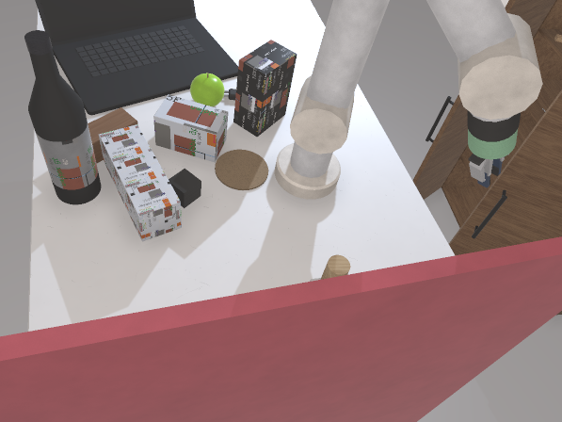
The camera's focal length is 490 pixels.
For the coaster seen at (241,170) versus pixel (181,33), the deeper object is pixel (181,33).
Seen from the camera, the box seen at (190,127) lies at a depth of 89.0 centimetres.
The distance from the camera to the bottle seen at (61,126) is 70.2 centimetres.
